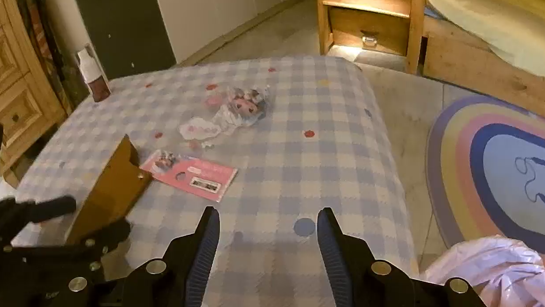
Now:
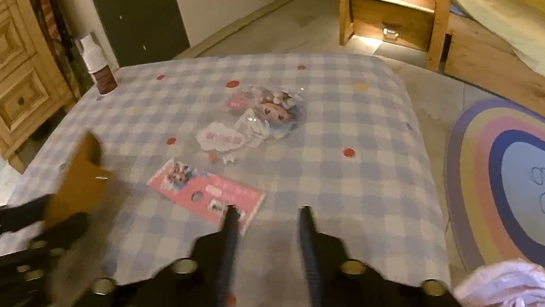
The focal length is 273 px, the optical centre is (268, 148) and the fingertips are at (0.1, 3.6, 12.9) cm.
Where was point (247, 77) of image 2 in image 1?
[225, 80]
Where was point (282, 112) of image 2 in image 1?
[251, 106]
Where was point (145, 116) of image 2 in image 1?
[135, 117]
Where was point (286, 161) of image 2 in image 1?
[255, 144]
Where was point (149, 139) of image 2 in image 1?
[139, 135]
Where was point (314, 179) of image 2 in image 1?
[279, 155]
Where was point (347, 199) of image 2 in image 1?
[307, 170]
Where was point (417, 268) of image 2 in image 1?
[373, 227]
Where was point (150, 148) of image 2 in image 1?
[140, 142]
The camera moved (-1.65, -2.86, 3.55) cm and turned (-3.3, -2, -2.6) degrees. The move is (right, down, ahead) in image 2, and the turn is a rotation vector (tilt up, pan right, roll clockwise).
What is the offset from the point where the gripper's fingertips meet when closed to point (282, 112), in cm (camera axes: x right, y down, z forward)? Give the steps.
Match in image 1: (251, 106)
Lens distortion: small
Without the rotation = (251, 106) rotated by (3.3, 2, 2.6) degrees = (263, 89)
Shift in y = 89 - 112 = -23 px
Pixels from centre = 89 - 148 = -59 px
Depth = (focal length · move down - pixels from centre · move ahead) / shift = (273 · (-2.86) - (-59) · 3.55) / (-23) = (-780.78 - (-209.45)) / (-23) = -571.33 / (-23) = 24.8 cm
Right of the camera = (x - centre x) · depth / focal length = (282 - 268) · 24.8 / 273 = 1.3 cm
Down from the camera = (y - centre y) · depth / focal length = (112 - 148) · 24.8 / 273 = -3.3 cm
Offset = (right, down, depth) - fingertips = (1.3, -3.3, 24.8) - (0.1, 3.6, 12.9) = (1.2, -6.9, 11.9) cm
Between the fingers? no
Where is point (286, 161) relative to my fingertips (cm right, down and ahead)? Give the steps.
Match in image 1: (255, 144)
Lens distortion: small
Without the rotation = (255, 144) rotated by (3.3, 2, 2.6) degrees = (265, 128)
Shift in y = 128 - 161 = -33 px
Pixels from centre = 128 - 148 = -20 px
Depth = (focal length · move down - pixels from centre · move ahead) / shift = (273 · (-2.86) - (-20) · 3.55) / (-33) = (-780.78 - (-71)) / (-33) = -709.78 / (-33) = 21.5 cm
Right of the camera = (x - centre x) · depth / focal length = (286 - 268) · 21.5 / 273 = 1.4 cm
Down from the camera = (y - centre y) · depth / focal length = (161 - 148) · 21.5 / 273 = 1.0 cm
Offset = (right, down, depth) - fingertips = (1.4, 1.0, 21.5) - (0.1, 3.6, 12.9) = (1.3, -2.6, 8.6) cm
Between the fingers? no
